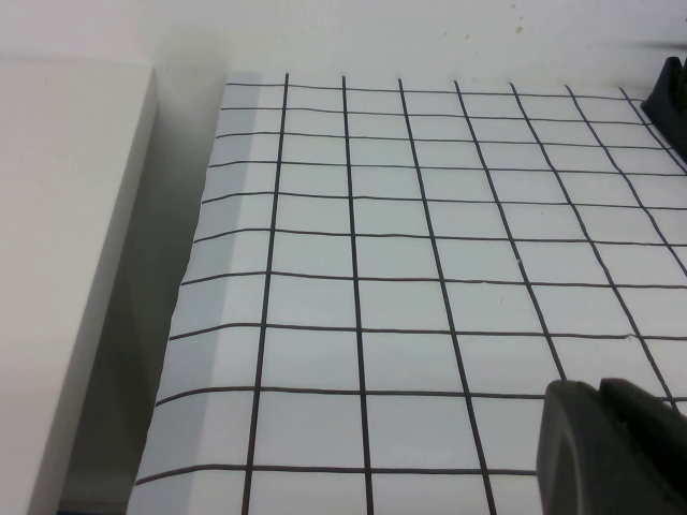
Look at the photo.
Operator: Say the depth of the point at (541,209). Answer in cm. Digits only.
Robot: 48.4
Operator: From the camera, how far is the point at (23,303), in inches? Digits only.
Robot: 14.1
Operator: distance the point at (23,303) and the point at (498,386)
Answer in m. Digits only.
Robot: 0.263
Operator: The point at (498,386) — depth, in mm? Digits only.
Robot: 358
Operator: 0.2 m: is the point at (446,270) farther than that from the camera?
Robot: Yep
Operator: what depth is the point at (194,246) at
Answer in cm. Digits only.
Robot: 42.2
